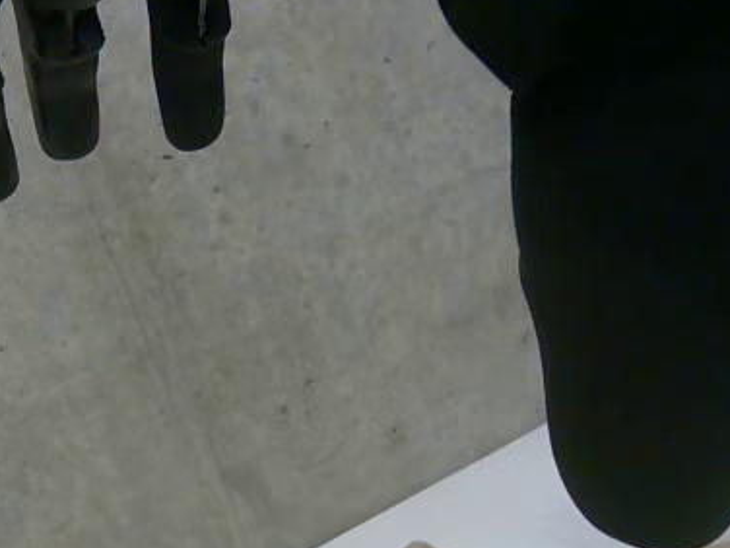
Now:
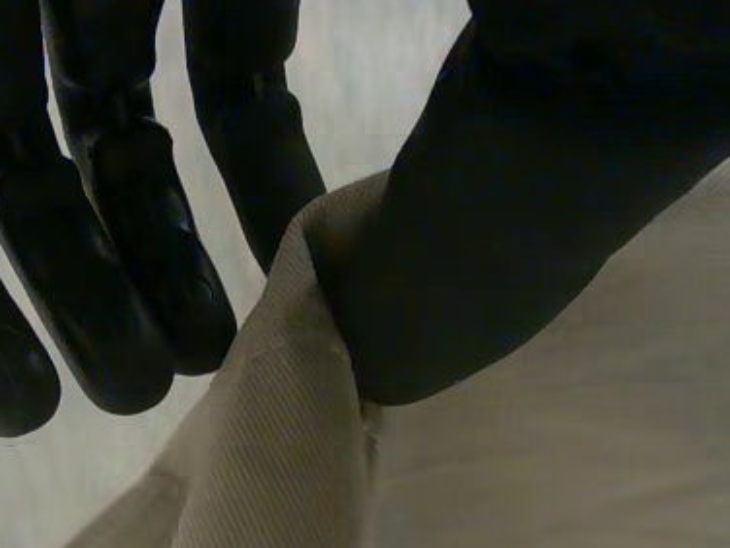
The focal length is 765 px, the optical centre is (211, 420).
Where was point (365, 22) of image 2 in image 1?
out of view
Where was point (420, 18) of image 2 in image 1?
out of view
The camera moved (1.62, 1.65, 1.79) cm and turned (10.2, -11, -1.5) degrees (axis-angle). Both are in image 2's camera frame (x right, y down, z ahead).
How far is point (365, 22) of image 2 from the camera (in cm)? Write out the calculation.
Match in image 1: out of view, so can't triangulate
Depth by eye ~ 75.8 cm
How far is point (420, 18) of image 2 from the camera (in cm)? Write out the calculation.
Match in image 1: out of view, so can't triangulate
Depth by eye ~ 76.7 cm
